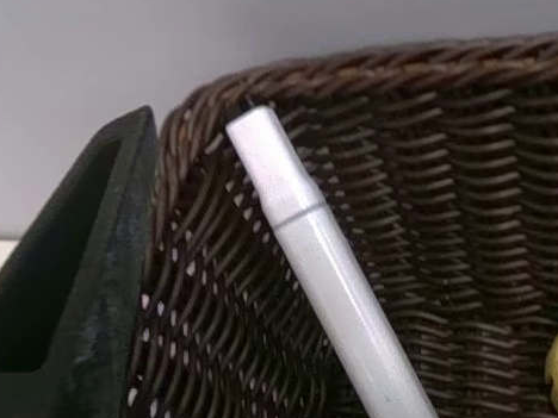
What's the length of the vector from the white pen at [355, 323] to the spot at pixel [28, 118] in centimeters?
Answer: Around 16.1 centimeters, point to point.
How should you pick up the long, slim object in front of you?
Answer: Grip it gently across its narrow body, keeping clear of the woven sides.
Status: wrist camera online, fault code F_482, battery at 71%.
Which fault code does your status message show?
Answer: The status message shows fault code F_482.
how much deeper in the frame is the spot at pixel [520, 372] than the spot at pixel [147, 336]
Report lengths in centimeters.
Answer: That's about 5.2 centimeters.
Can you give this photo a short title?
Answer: Resting in the wicker
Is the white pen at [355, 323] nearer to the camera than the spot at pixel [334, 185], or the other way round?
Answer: Going with the white pen at [355, 323].
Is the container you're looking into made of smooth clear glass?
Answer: No, it's woven and brown.
